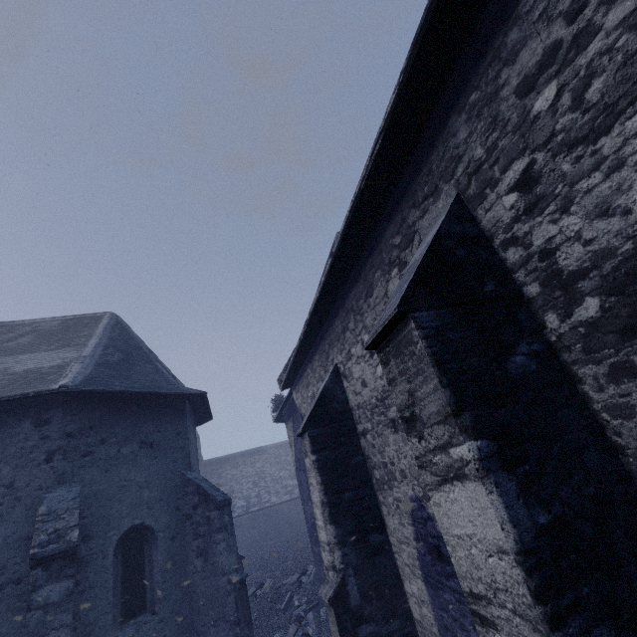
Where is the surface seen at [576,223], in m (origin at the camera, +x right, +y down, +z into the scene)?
(1.74, -0.64, 2.15)

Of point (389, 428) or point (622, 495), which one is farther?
point (389, 428)

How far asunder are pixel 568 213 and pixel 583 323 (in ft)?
2.51

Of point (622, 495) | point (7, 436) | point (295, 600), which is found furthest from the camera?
point (295, 600)

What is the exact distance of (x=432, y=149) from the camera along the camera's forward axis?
3.34m

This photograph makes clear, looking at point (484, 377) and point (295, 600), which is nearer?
point (484, 377)

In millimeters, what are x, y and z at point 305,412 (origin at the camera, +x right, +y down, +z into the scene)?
(-409, 2863, 9695)

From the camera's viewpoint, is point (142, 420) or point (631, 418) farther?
point (142, 420)

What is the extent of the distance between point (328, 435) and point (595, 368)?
454cm

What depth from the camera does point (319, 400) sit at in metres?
6.20

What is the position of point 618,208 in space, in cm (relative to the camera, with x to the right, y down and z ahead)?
(182, -67, 193)

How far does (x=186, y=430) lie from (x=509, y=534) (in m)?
10.0

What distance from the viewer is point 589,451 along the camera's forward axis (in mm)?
2045

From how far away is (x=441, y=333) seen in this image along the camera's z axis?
2.21 meters

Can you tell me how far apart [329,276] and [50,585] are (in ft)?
24.0

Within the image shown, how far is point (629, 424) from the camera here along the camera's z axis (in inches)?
78.9

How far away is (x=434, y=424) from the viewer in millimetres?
2115

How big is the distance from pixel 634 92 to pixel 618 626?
285 cm

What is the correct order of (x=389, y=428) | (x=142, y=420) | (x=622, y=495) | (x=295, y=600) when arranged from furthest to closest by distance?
(x=295, y=600) > (x=142, y=420) > (x=389, y=428) > (x=622, y=495)

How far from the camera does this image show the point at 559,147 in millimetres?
2193

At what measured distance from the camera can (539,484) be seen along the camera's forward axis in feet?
6.10

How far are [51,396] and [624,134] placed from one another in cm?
1067

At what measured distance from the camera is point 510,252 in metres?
2.64
